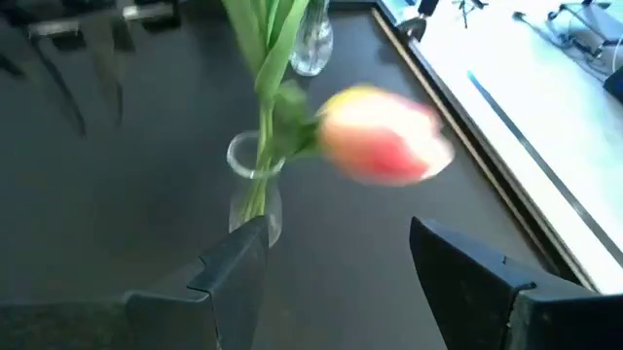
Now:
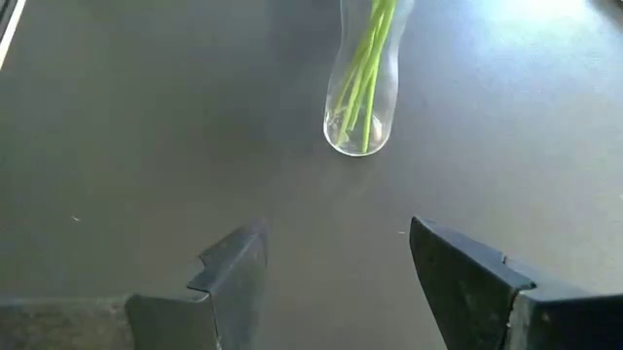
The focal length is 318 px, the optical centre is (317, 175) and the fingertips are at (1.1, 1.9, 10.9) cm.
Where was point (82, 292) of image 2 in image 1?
out of view
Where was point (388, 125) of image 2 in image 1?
[280, 225]
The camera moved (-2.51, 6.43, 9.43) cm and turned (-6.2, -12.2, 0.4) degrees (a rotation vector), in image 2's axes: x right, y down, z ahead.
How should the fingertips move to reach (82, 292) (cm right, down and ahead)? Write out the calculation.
Same point in image 1: out of view, so can't triangulate
Depth by eye ≈ 22.7 cm
Right of the camera ≈ -17.1 cm
Down from the camera ≈ 8.4 cm
From the fingertips = (right, down, depth) − fingertips = (-17.1, 8.4, 22.7) − (1.1, 1.9, 10.9) = (-18.2, 6.5, 11.8) cm
Between the fingers? no
